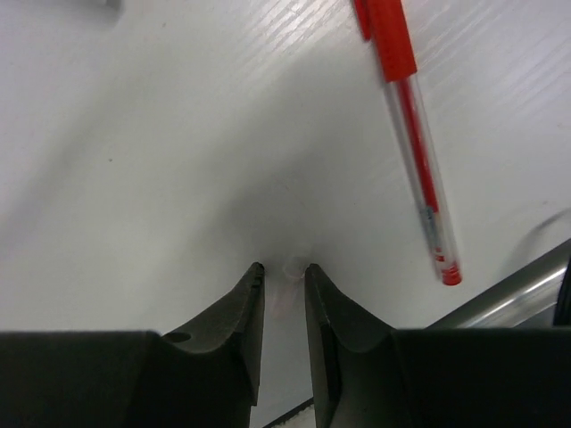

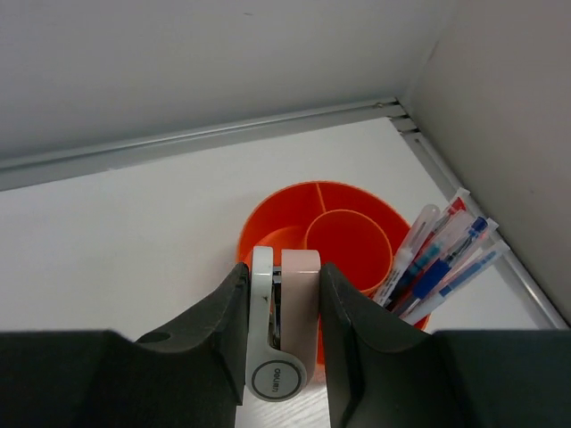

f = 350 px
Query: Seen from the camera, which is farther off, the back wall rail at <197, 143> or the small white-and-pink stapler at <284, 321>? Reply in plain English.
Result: I'd go with the back wall rail.
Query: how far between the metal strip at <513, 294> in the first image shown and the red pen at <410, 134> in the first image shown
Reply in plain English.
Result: 8.3 cm or so.
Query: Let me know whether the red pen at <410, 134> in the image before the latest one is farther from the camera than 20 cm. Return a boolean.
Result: false
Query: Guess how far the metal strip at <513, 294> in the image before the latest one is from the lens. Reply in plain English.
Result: It's roughly 14.5 cm from the lens.
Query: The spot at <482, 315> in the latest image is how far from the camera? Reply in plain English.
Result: It's 35.9 cm away.
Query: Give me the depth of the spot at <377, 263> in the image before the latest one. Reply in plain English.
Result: 14.6 cm or so.
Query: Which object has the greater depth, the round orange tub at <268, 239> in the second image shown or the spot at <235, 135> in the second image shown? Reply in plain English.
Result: The spot at <235, 135> in the second image shown.
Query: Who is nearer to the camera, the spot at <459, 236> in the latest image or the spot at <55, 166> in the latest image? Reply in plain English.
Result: The spot at <459, 236> in the latest image.
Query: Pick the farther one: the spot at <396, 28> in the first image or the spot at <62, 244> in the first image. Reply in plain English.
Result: The spot at <62, 244> in the first image, I'd say.
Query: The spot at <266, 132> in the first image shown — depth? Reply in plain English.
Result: 12.8 cm from the camera.
